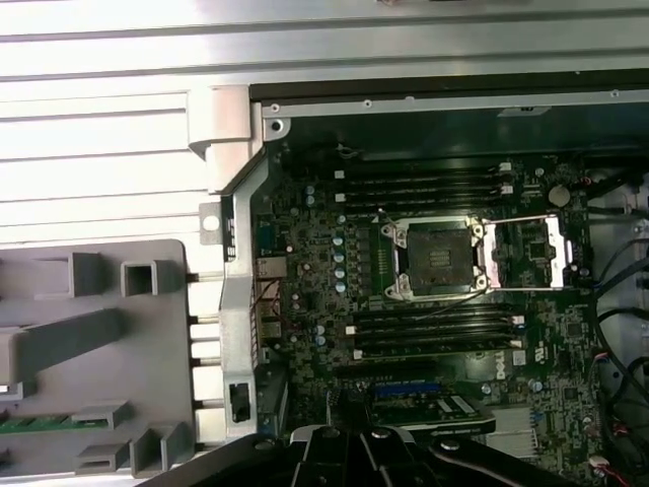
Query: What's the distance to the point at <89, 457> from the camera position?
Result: 34.4cm
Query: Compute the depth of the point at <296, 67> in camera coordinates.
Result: 38.6cm
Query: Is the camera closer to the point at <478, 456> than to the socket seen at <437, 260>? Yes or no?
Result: yes
